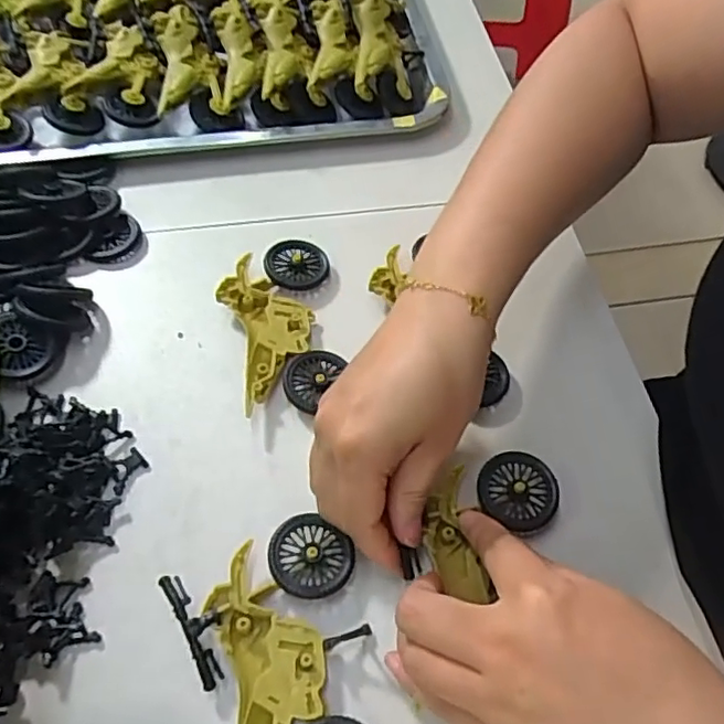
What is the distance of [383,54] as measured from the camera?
45.6 centimetres

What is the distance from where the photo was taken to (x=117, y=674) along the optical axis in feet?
0.891

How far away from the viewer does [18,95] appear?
0.421 meters

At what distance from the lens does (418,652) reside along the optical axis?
9.12 inches

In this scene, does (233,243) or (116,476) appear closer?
(116,476)

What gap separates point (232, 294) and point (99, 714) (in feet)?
0.698

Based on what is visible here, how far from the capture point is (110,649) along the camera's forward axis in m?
0.276

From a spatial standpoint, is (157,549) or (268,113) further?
(268,113)

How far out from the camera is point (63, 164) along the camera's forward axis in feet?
1.393

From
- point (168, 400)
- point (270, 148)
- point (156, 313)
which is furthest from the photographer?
point (270, 148)

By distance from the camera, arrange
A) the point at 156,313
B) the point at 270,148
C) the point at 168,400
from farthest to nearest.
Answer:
the point at 270,148 → the point at 156,313 → the point at 168,400

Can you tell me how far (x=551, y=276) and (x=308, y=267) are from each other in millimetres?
150

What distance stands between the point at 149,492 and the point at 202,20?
1.113 ft

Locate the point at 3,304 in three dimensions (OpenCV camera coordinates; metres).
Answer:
(-0.197, -0.032, 0.360)

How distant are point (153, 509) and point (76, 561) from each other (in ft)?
0.128

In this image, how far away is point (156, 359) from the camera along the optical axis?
0.362 m

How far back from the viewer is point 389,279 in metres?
0.373

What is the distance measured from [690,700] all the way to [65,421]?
11.60 inches

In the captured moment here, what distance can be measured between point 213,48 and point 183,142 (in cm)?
9.0

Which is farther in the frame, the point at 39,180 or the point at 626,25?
the point at 39,180

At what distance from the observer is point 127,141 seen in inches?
17.01

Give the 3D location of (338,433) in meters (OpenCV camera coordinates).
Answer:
(-0.010, 0.029, 0.261)

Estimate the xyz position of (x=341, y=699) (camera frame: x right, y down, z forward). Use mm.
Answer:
(-8, 137, 260)
